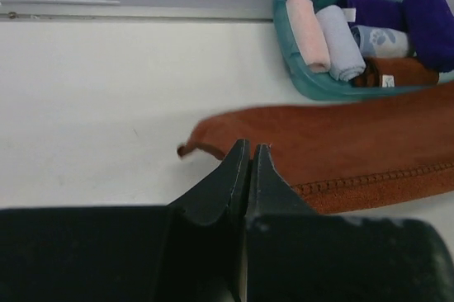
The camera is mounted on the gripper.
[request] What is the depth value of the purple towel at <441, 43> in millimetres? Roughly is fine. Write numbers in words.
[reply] Five hundred seventy-two millimetres.
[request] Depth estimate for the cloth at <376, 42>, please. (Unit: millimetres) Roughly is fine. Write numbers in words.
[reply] Five hundred ninety-five millimetres.
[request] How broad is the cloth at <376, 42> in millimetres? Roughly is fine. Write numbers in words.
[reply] Fifty-five millimetres.
